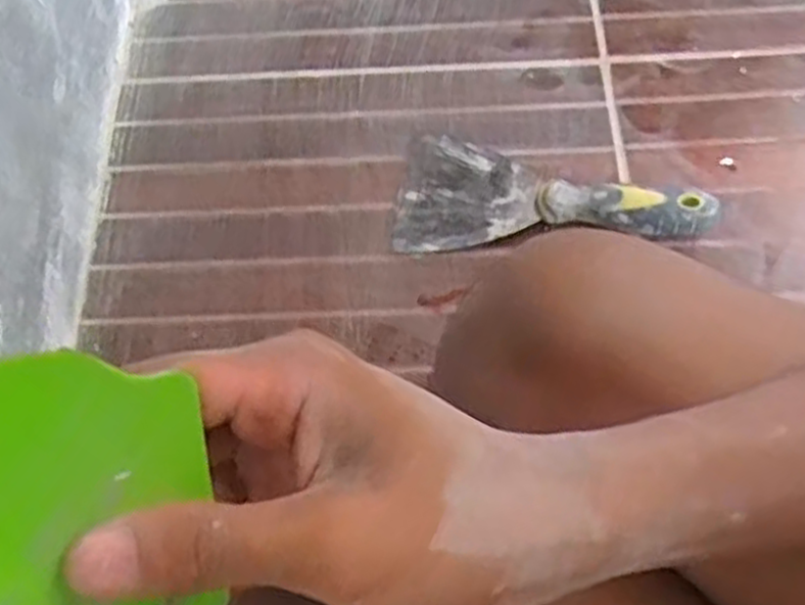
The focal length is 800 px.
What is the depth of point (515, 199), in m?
0.50
